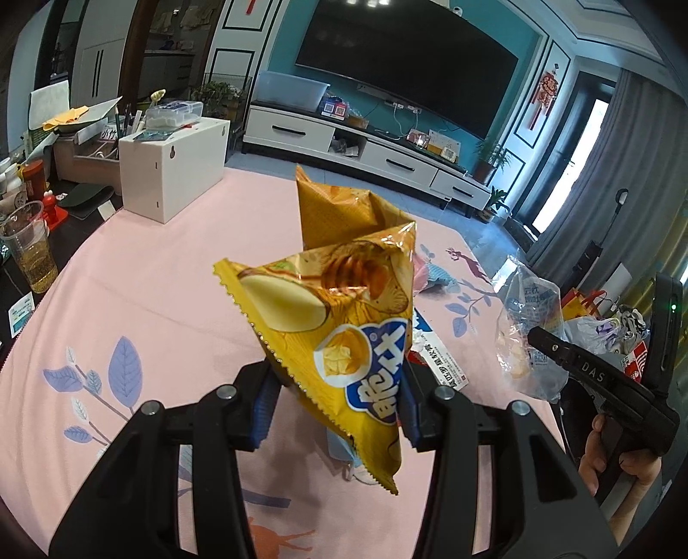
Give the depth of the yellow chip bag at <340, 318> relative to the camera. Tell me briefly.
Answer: Looks like 8.5 centimeters.
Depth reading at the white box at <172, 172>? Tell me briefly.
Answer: Somewhere near 28.4 centimeters.
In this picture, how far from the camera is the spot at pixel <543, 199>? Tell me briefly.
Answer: About 212.0 centimeters.
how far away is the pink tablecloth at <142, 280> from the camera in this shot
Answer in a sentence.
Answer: It's roughly 23.9 centimeters from the lens.
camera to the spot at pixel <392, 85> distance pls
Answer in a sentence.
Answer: It's 155.4 centimeters away.
